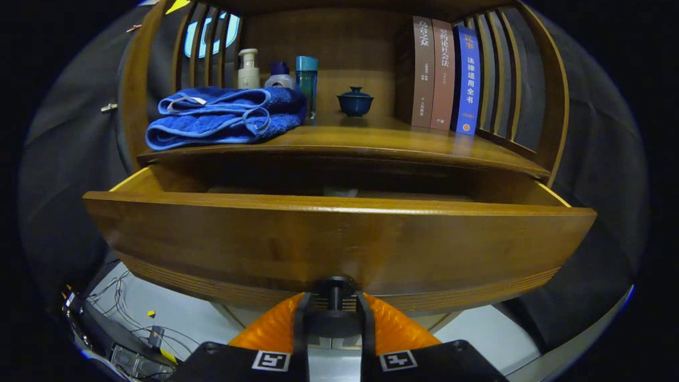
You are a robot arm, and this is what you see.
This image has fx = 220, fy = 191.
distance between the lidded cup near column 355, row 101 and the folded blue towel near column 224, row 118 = 25 cm
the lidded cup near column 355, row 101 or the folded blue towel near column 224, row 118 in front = the folded blue towel
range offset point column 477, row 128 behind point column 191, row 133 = 16 cm
